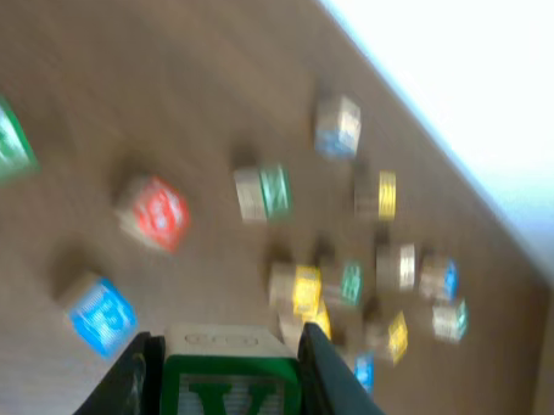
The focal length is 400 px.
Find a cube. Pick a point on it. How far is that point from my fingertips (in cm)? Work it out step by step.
Where the fingertips would meet: pixel (214, 353), depth ≈ 9.5 cm
Cube: pixel (230, 381), depth ≈ 7.6 cm
Ahead = object depth − fingertip depth = 7.6 − 9.5 = -1.9 cm
Right of the fingertips ≈ 0.3 cm
Down from the fingertips ≈ -0.1 cm
Distance = √(ahead² + right² + down²) = √((-1.9)² + 0.3² + (-0.1)²) = 1.9 cm
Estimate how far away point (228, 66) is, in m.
0.33
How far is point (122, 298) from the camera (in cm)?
24.6
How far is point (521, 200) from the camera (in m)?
0.59
